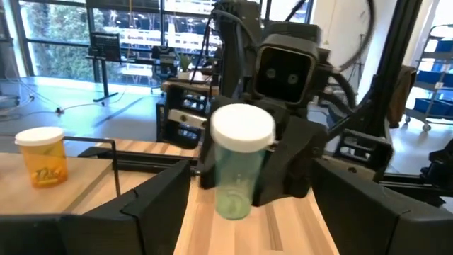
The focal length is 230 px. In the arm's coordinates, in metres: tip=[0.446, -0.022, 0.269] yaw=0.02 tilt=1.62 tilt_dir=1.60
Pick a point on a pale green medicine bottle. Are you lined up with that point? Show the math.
Pale green medicine bottle: at (243, 123)
Going straight down, the gripper lands at: (250, 169)
Gap right in the image ≈ -0.006 m
Gap up in the image ≈ -0.005 m (as if seen from straight overhead; perspective puts the point's pixel above the landing spot)
Image right, in the arm's axes = (cos(yaw), sin(yaw)) = (cos(0.02), sin(0.02)) = (1.000, 0.020)
Image up, in the arm's axes = (-sin(yaw), cos(yaw)) = (-0.020, 1.000)
Move = gap right · image right + gap up · image up = -0.006 · (1.000, 0.020) + (-0.005) · (-0.020, 1.000) = (-0.006, -0.005) m
New position = tip + move = (0.446, -0.022) + (-0.006, -0.005) = (0.440, -0.027) m
Distance to move = √((-0.006)² + (-0.005)²) = 0.008 m
Lined up (within 0.02 m)? 0.008 < 0.02, so yes
